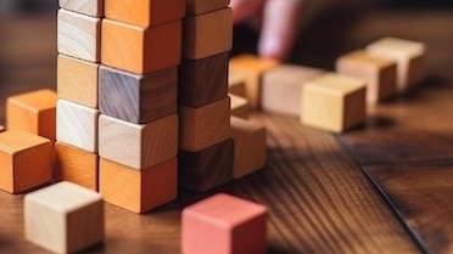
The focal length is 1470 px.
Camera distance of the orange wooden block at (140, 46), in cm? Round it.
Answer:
63cm
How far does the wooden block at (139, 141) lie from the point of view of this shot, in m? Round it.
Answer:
0.64m
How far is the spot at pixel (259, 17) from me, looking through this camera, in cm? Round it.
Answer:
92cm
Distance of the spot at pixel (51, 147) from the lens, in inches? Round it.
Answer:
27in
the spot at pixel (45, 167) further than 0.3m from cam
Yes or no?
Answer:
yes
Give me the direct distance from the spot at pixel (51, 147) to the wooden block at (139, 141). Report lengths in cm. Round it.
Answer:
6cm
